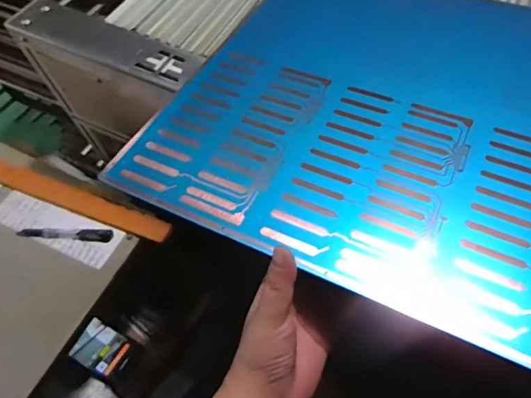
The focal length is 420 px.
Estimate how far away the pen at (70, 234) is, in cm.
63.0
